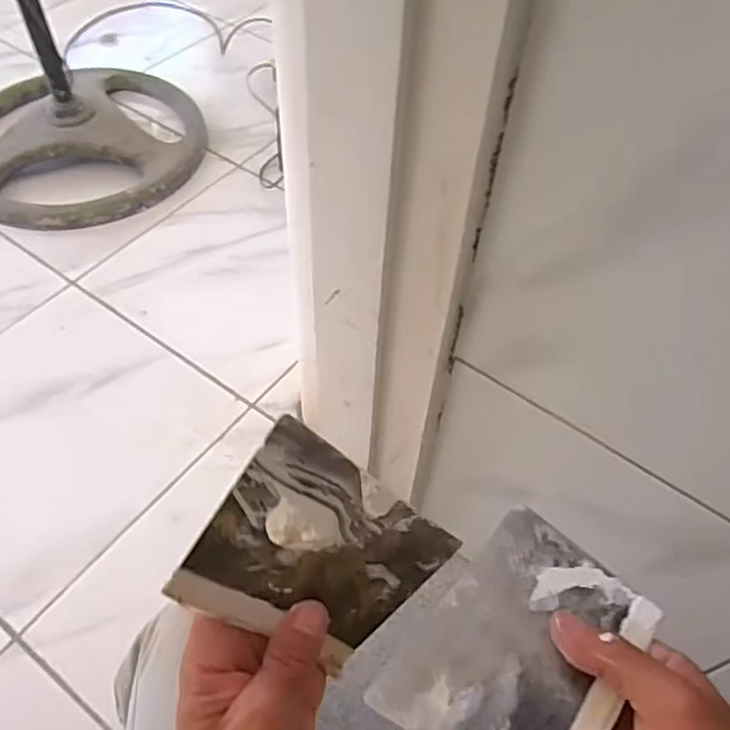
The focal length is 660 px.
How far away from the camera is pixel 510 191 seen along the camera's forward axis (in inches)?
17.06

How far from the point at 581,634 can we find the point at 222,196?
1.11 metres

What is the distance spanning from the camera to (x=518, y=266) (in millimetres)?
484

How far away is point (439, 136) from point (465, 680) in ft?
1.01

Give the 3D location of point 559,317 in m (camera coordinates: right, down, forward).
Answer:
(0.152, -0.037, 0.510)

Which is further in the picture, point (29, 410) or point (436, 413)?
point (29, 410)

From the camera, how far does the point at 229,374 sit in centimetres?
99.8

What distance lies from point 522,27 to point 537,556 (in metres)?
0.29

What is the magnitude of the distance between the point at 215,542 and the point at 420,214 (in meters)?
0.28

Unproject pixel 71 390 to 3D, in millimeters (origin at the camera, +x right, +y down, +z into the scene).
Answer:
(-432, 37, 967)

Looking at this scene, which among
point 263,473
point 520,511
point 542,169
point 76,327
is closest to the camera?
point 263,473

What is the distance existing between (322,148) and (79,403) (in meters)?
0.66

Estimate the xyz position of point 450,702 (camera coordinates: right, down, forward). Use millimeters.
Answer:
(39, 153, 298)

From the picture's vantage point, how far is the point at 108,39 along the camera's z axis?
61.04 inches

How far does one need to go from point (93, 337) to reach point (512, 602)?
86.3 centimetres

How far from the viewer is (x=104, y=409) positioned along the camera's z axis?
3.101 feet

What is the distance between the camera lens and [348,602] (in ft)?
1.13

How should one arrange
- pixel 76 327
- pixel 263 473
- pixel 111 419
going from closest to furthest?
pixel 263 473 → pixel 111 419 → pixel 76 327

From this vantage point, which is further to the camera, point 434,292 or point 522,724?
point 434,292

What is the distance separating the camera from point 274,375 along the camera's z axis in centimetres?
100.4

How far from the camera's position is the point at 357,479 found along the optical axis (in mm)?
314

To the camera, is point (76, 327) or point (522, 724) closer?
point (522, 724)

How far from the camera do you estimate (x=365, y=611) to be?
1.149 ft
